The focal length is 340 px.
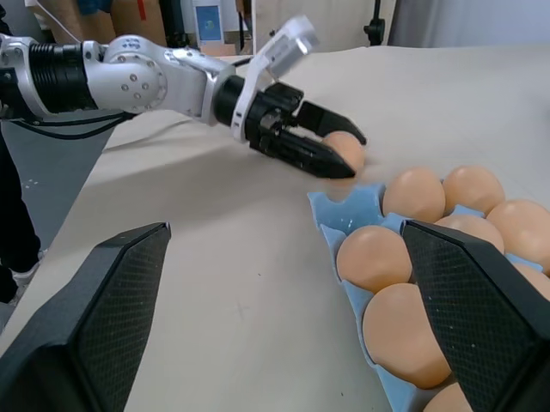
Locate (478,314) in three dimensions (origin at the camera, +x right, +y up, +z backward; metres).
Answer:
(0.042, -0.022, -0.069)

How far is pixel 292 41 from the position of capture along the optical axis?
27.1 centimetres

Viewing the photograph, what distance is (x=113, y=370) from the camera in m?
0.07

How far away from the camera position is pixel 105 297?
0.06 meters

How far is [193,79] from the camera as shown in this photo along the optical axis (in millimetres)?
307

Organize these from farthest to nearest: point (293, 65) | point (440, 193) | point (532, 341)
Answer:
point (293, 65) > point (440, 193) > point (532, 341)

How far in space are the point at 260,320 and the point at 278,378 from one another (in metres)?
0.04

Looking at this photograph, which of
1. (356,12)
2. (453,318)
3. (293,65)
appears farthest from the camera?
(356,12)

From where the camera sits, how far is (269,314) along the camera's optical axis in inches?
7.96

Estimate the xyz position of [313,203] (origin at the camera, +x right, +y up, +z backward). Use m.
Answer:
(0.030, 0.000, -0.240)

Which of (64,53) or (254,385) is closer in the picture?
(254,385)

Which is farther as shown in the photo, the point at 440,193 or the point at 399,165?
the point at 399,165

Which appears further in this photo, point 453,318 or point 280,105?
point 280,105

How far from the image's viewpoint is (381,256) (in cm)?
18.4

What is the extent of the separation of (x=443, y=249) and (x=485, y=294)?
1.7 centimetres

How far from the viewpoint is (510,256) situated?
190mm

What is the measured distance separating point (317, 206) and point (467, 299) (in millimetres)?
170

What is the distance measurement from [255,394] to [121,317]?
0.12 m

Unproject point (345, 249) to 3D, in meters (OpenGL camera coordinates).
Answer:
(0.043, -0.026, -0.195)

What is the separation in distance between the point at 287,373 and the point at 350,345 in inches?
1.51

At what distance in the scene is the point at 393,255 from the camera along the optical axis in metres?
0.18

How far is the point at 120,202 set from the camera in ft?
0.96

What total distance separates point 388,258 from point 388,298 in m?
0.03
